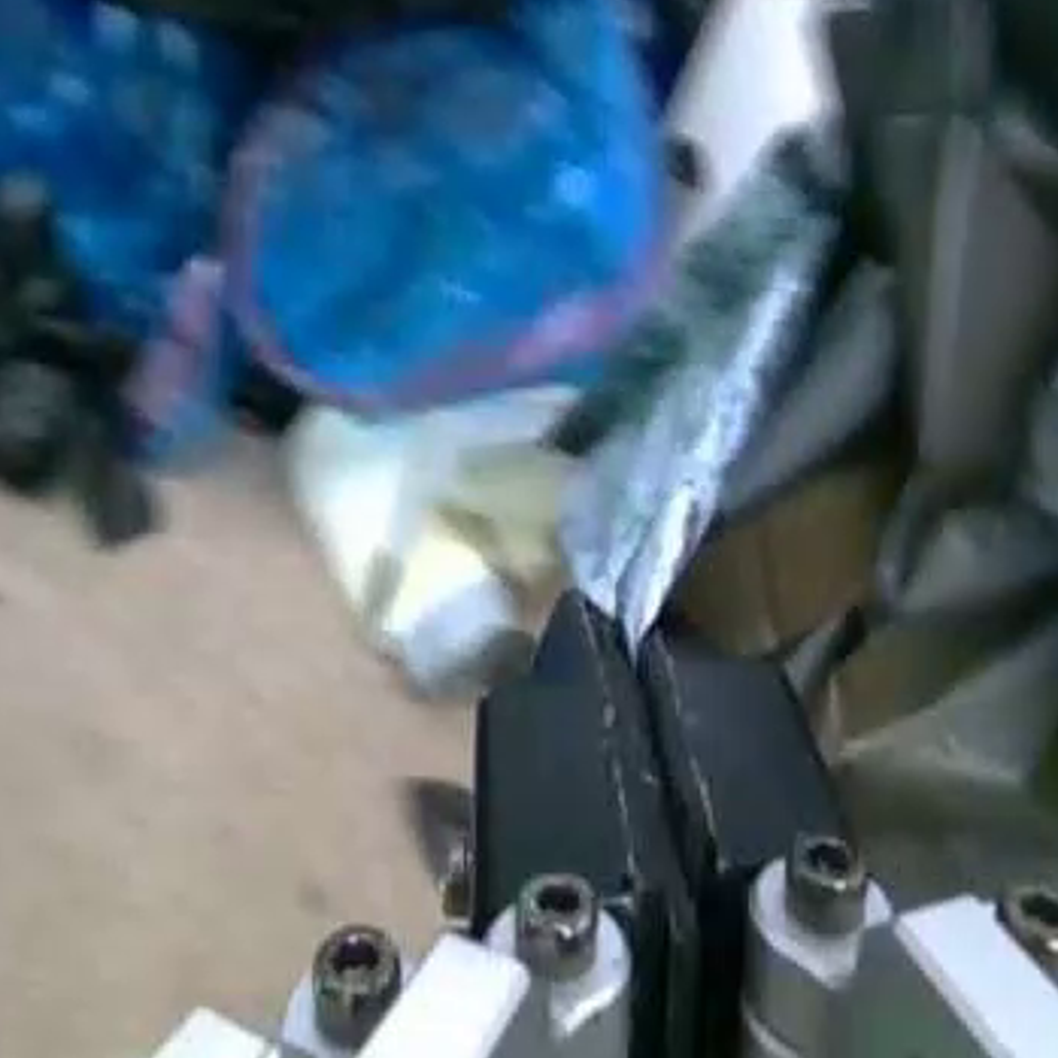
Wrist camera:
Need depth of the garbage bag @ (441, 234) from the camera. 57.6 centimeters
